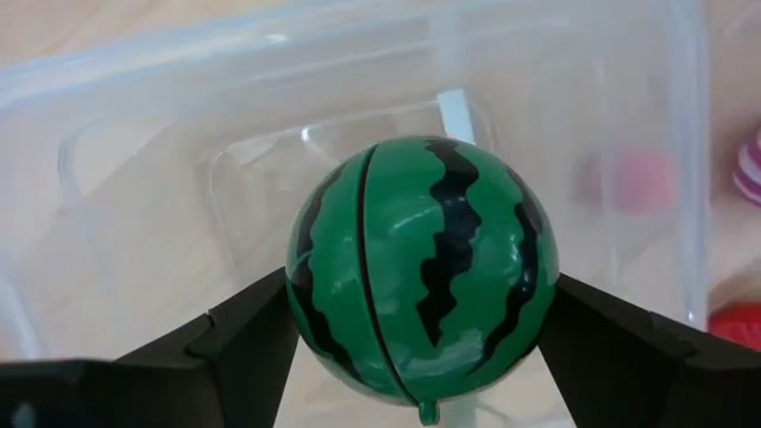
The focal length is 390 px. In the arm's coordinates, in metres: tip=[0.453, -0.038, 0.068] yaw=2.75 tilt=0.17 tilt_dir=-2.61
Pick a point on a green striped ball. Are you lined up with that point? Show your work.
Green striped ball: at (422, 274)
Where the gripper would land: (419, 285)
Gap right in the picture ≈ -0.006 m
Gap up in the picture ≈ 0.016 m
Picture right, in the arm's axes = (cos(yaw), sin(yaw)) = (cos(2.75), sin(2.75)) = (-0.924, 0.382)
Picture up, in the arm's axes = (-sin(yaw), cos(yaw)) = (-0.382, -0.924)
Move = gap right × picture right + gap up × picture up = -0.006 × (-0.924, 0.382) + 0.016 × (-0.382, -0.924) = (-0.001, -0.017) m
Target = tip + move = (0.453, -0.038) + (-0.001, -0.017) = (0.452, -0.055) m
Distance to move = √((-0.001)² + (-0.017)²) = 0.017 m
Lined up (within 0.02 m)? 0.017 < 0.02, so yes
